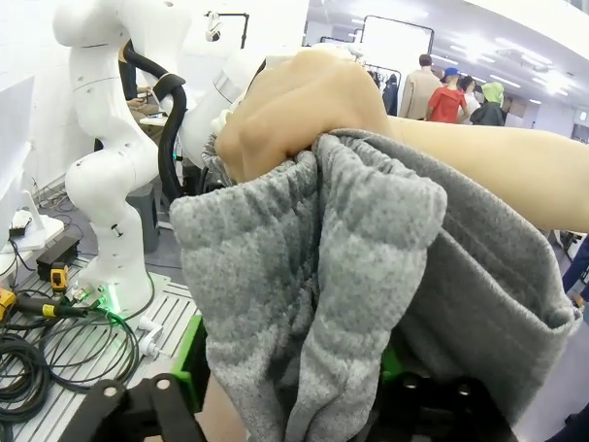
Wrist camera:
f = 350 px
Operator: depth check: the surface at <550, 48> vs the surface at <551, 7>, which is farther
Answer in a sentence.
Robot: It's the surface at <550, 48>.
Operator: What depth does the camera see the surface at <227, 25> at? Roughly is fine. Answer in a sentence.
Robot: It's roughly 2.3 m from the lens.
Operator: how far apart the surface at <227, 25> and the surface at <551, 7>
Roughly is fine. Answer in a sentence.
Robot: That's roughly 3.6 m.
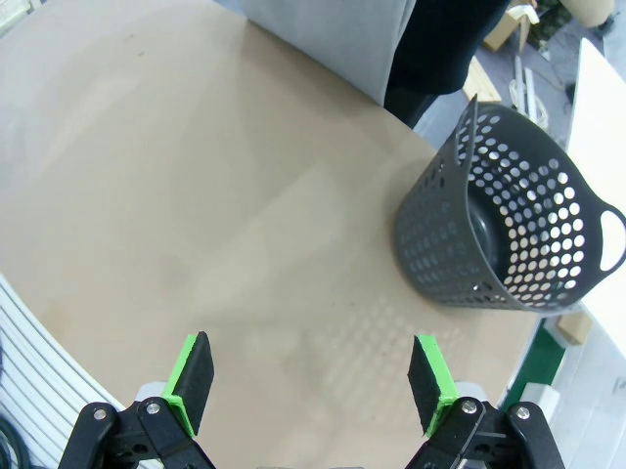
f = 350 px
Operator: depth check: the surface at <48, 225> vs the surface at <90, 47>, which is farther
Answer in a sentence.
Robot: It's the surface at <90, 47>.
Operator: What depth does the camera see the surface at <535, 148> at? Roughly is fine. Answer in a sentence.
Robot: It's roughly 0.4 m from the lens.
Operator: how far apart the surface at <535, 148> and the surface at <251, 351>
Roughly is fine. Answer in a sentence.
Robot: That's roughly 0.5 m.
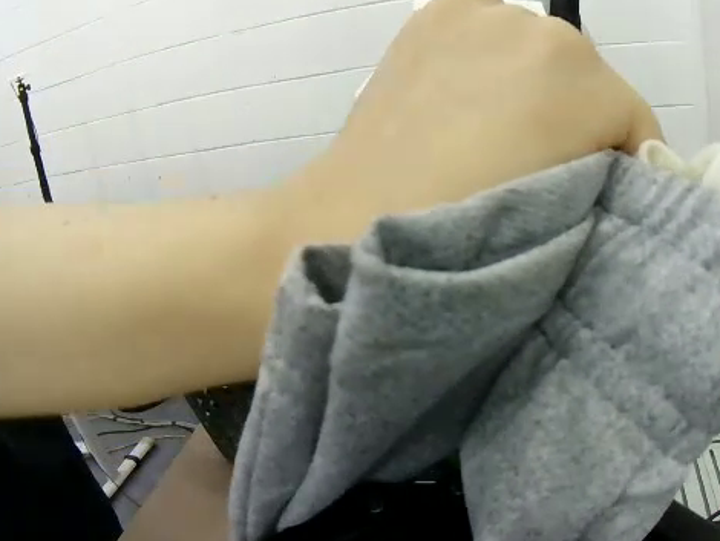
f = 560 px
Operator: depth check: the surface at <170, 100> vs the surface at <183, 506>, which is farther
Answer in a sentence.
Robot: It's the surface at <170, 100>.
Operator: What depth does the camera see the surface at <679, 5> at? Roughly is fine. Answer in a sentence.
Robot: It's roughly 1.3 m from the lens.
Operator: how far apart the surface at <281, 62> and the surface at <170, 100>
Roughly is fine. Answer in a sentence.
Robot: That's roughly 0.5 m.
